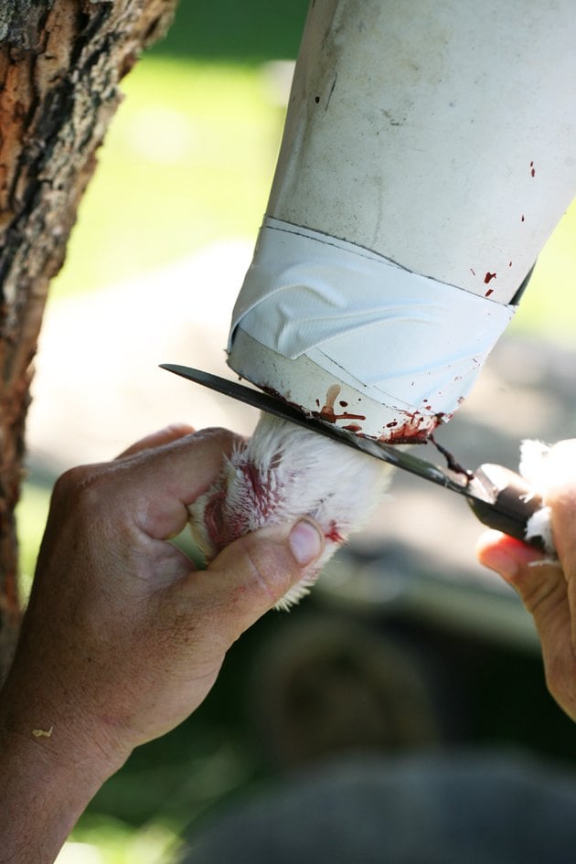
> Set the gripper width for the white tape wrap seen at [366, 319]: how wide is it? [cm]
About 4.9 centimetres.
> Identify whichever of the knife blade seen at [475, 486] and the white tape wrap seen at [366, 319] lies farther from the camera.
The knife blade.
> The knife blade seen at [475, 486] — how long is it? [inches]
About 7.3 inches.
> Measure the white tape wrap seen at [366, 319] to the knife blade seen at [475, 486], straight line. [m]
About 0.131 metres.
